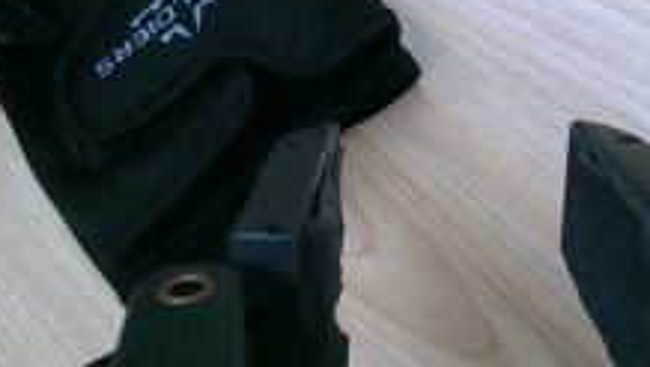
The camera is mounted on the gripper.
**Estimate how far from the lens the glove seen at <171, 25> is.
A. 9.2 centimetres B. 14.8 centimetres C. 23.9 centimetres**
B

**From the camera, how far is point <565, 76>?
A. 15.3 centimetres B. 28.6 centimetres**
A

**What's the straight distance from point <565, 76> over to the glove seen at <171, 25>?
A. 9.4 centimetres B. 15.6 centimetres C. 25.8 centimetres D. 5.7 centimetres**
A

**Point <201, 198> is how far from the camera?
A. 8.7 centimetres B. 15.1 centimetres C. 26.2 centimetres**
B

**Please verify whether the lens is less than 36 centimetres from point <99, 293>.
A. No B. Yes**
B

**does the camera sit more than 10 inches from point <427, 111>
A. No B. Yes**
A

